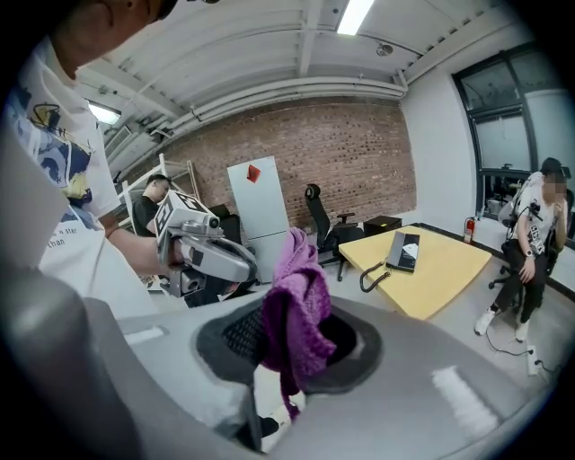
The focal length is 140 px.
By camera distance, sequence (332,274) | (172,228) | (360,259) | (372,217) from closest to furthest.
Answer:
1. (172,228)
2. (360,259)
3. (332,274)
4. (372,217)

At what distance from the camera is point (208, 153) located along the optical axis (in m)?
1.75

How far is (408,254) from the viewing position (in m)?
0.44

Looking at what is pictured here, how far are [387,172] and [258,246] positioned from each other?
234.2 centimetres

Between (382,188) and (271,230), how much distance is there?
1935mm

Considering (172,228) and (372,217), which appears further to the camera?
(372,217)

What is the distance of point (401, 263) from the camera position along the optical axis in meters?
0.44

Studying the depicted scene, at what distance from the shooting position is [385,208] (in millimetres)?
2088

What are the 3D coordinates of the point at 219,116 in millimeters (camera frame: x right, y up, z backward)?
(-1036, 1581, -1474)

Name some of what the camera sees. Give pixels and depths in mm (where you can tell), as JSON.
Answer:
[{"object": "phone", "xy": [404, 252], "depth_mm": 458}, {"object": "cloth", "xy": [296, 310]}]

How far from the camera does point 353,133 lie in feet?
5.86

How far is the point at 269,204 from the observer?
1.42m

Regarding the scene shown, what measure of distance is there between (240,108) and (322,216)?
73.64 inches

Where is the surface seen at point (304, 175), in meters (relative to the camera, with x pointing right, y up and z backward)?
(0.169, 0.771, -1.937)

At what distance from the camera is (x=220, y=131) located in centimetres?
168.1

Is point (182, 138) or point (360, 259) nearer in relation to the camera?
point (360, 259)

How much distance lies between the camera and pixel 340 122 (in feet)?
5.71

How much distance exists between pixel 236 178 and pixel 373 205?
2.08 m
